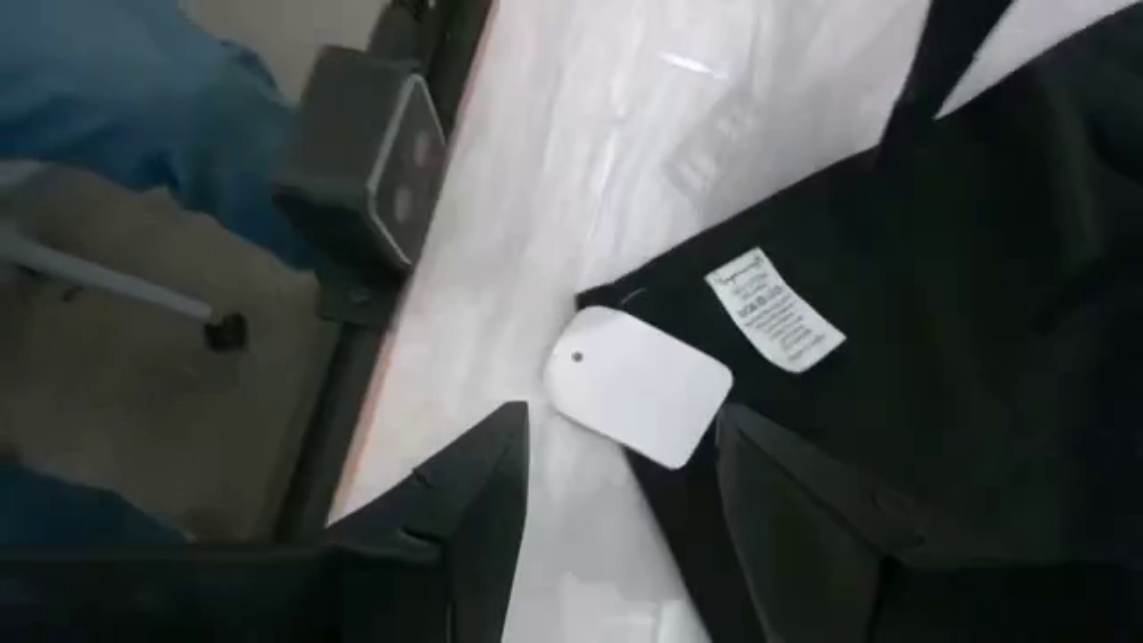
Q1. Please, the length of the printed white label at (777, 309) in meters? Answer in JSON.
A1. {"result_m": 0.046}

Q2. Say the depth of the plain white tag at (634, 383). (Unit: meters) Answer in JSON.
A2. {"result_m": 0.188}

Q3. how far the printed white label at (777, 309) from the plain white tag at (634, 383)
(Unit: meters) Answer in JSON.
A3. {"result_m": 0.057}

